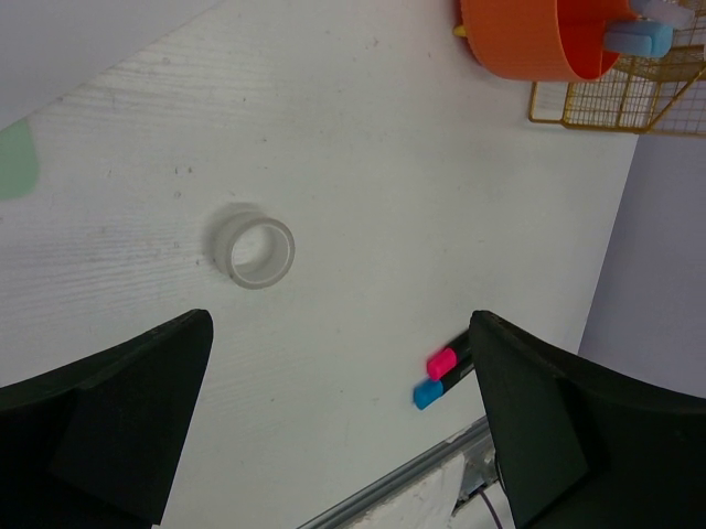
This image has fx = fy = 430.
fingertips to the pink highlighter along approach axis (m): 0.159
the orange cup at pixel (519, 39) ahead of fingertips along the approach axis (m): 0.251
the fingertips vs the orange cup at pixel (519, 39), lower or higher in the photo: lower
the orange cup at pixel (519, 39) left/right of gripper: right
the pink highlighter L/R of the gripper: right
